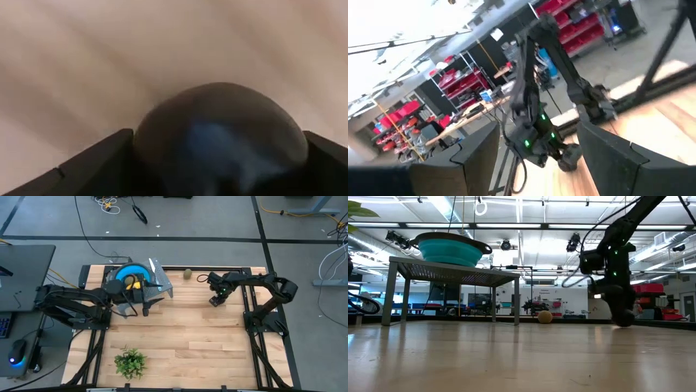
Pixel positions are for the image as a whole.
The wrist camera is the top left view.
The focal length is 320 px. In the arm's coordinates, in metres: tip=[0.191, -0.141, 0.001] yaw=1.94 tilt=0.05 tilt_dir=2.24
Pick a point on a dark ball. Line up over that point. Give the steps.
Dark ball: pixel (216, 169)
Spot straight below the gripper: (220, 141)
Error right in the picture: about -0.005 m
Error up in the picture: about 0.007 m, ignoring height (the point only appears below the landing spot because of the viewpoint)
Picture right, in the arm's axes = (cos(yaw), sin(yaw)) = (cos(1.94), sin(1.94)) = (-0.361, 0.933)
Picture up, in the arm's axes = (-sin(yaw), cos(yaw)) = (-0.933, -0.361)
Move = error right * picture right + error up * picture up = -0.005 * (-0.361, 0.933) + 0.007 * (-0.933, -0.361) = (-0.005, -0.007) m
Goal = tip + move = (0.191, -0.141) + (-0.005, -0.007) = (0.186, -0.148) m
Length of the move = sqrt((-0.005)^2 + (-0.007)^2) = 0.009 m
Lined up to begin with (within 0.02 m)? 0.009 < 0.02, so yes
